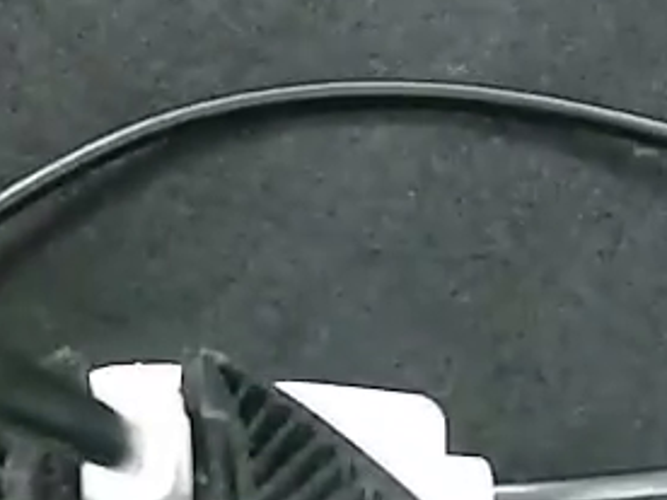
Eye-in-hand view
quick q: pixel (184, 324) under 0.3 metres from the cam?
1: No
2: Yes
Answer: 2: Yes
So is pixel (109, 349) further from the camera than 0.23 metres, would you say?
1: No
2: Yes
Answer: 1: No
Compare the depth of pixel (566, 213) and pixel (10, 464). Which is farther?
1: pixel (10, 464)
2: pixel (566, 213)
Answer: 2: pixel (566, 213)
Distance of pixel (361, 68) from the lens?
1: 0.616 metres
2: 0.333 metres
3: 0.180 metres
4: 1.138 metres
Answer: 3: 0.180 metres
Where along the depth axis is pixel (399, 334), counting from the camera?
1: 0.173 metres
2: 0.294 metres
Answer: 1: 0.173 metres
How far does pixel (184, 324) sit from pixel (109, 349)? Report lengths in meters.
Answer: 0.012 metres
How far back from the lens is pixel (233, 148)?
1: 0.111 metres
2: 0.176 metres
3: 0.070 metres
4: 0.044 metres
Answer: 2: 0.176 metres
